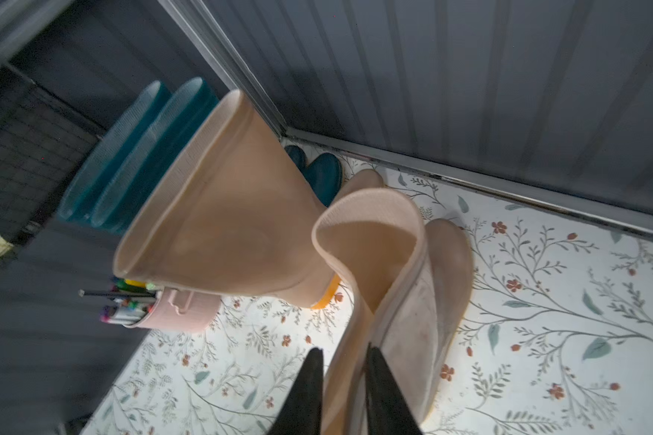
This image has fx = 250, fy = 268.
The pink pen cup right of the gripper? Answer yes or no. No.
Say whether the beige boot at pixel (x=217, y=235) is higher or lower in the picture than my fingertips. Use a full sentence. The beige boot at pixel (x=217, y=235) is higher in the picture.
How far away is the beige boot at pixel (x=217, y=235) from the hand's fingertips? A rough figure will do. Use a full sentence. From the end effector fingertips to the beige boot at pixel (x=217, y=235) it is 18 cm.
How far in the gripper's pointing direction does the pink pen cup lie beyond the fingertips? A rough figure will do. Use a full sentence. The fingertips would draw even with the pink pen cup after a forward move of 24 cm.
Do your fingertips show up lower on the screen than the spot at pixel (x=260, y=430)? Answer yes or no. No.
